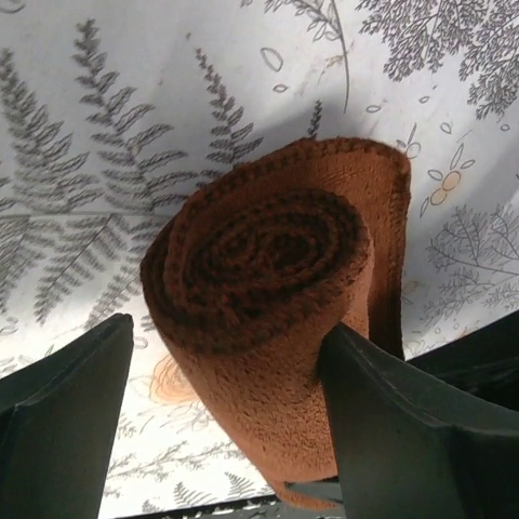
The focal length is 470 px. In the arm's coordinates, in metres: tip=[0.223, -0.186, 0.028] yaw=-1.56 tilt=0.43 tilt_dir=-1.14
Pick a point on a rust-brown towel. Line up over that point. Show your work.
Rust-brown towel: pixel (275, 258)
Where the gripper would land: (223, 325)
Error right in the picture: about 0.015 m
Error up in the picture: about 0.026 m
Picture right, in the arm's axes = (cos(yaw), sin(yaw)) = (cos(-1.56), sin(-1.56)) = (0.011, -1.000)
Picture up, in the arm's axes = (-sin(yaw), cos(yaw)) = (1.000, 0.011)
Move = error right * picture right + error up * picture up = 0.015 * (0.011, -1.000) + 0.026 * (1.000, 0.011) = (0.026, -0.015) m
New position = tip + move = (0.223, -0.186) + (0.026, -0.015) = (0.249, -0.201) m
Distance to move = sqrt(0.026^2 + (-0.015)^2) = 0.030 m
Lined up before the move (within 0.02 m)? 0.030 >= 0.02, so no
